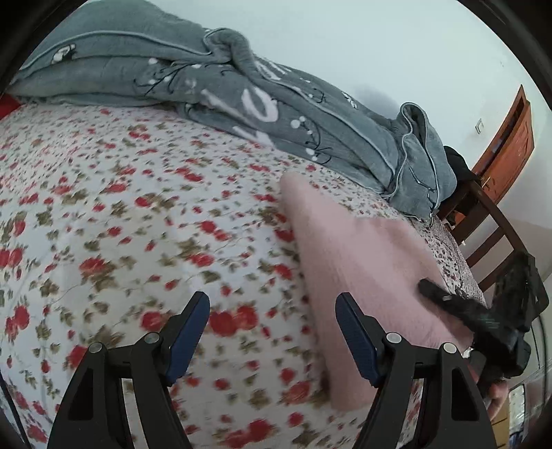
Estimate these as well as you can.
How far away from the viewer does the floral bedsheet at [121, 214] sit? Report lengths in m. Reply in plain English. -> Somewhere near 0.169 m.
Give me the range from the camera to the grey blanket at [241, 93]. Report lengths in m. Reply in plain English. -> About 0.357 m.
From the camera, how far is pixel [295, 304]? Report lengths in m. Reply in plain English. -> I'd say 0.191 m.
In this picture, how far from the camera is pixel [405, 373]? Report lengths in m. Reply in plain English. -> Depth: 0.049 m.
